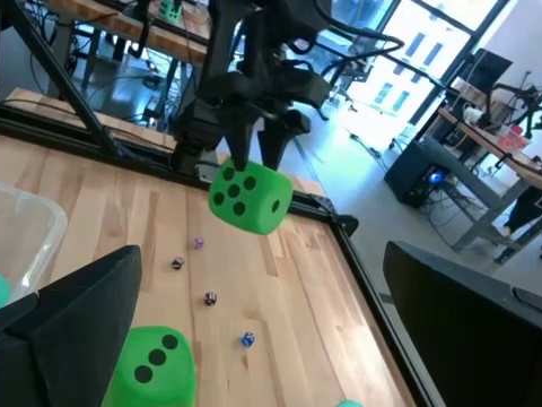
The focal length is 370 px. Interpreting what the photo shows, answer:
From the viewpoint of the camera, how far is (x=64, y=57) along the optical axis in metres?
1.439

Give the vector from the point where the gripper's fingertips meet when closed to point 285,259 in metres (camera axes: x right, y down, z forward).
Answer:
(0.024, 0.087, 0.588)

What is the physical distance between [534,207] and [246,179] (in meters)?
3.798

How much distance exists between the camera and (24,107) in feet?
2.185

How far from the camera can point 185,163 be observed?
71.6 cm

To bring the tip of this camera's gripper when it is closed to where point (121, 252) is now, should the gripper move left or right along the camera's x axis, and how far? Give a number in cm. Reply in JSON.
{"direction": "left", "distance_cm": 4.0}

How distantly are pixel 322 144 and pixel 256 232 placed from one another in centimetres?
381.4

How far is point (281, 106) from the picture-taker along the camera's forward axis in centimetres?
47.2

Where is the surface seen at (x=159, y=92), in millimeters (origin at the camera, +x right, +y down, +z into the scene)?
(-870, -868, 2795)

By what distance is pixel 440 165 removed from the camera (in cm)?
364.6

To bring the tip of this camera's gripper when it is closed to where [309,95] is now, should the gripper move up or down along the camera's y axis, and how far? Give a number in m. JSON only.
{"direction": "up", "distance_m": 0.144}

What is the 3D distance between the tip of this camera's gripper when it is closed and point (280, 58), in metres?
0.395

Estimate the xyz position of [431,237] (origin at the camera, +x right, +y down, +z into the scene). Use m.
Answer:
(1.452, 0.313, 3.485)

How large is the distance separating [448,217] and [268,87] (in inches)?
149.62

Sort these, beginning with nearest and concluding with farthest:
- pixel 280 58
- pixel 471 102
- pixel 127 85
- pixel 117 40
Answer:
pixel 280 58 → pixel 127 85 → pixel 117 40 → pixel 471 102

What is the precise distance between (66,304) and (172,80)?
2.662m

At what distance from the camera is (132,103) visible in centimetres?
243.7

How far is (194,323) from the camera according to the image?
19.35 inches

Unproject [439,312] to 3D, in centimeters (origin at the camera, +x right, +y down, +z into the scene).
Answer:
(3.8, 2.5, 8.7)

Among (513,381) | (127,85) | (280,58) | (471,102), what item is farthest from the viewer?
(471,102)

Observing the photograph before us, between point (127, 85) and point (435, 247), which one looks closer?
point (127, 85)

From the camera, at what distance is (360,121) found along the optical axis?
207.35 inches

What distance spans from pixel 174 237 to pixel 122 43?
9.376 feet

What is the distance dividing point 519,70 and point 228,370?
5006mm

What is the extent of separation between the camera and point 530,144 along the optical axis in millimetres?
3707

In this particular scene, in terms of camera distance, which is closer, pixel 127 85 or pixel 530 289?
pixel 127 85
